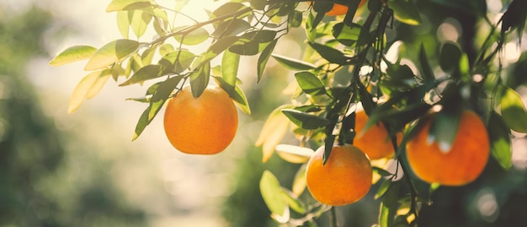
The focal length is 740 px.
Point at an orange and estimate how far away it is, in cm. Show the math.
Pixel: (453, 159)
Opposite edges: (410, 165), (488, 140)
Size in pixels = √((488 - 410)² + (165 - 140)²) = 82 px
True size ≈ 6.8 cm
Depth = focal length · true size / size in pixels = 740 · 6.8 / 82 = 61.4 cm
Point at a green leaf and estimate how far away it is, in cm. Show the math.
Pixel: (500, 140)
Opposite edges: (493, 111), (506, 169)
Size in pixels = √((506 - 493)² + (169 - 111)²) = 59 px
True size ≈ 5.5 cm
Depth = focal length · true size / size in pixels = 740 · 5.5 / 59 = 69.0 cm
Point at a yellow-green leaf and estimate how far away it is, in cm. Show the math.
Pixel: (111, 54)
Opposite edges: (84, 67), (136, 41)
Size in pixels = √((136 - 84)² + (67 - 41)²) = 58 px
True size ≈ 5.5 cm
Depth = focal length · true size / size in pixels = 740 · 5.5 / 58 = 70.2 cm
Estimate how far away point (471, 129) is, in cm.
60.5
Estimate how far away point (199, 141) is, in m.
0.747
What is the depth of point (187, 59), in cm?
71.0
